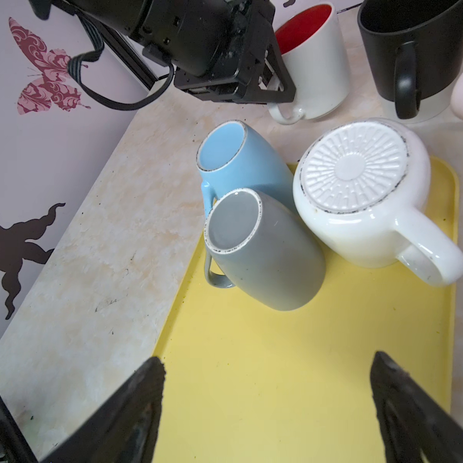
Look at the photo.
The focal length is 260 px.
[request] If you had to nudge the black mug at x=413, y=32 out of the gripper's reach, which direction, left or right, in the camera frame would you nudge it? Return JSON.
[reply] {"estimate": "right"}
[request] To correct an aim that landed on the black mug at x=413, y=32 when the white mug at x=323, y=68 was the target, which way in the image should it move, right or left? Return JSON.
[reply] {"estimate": "left"}
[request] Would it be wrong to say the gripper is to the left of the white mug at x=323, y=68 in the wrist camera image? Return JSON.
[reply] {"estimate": "no"}
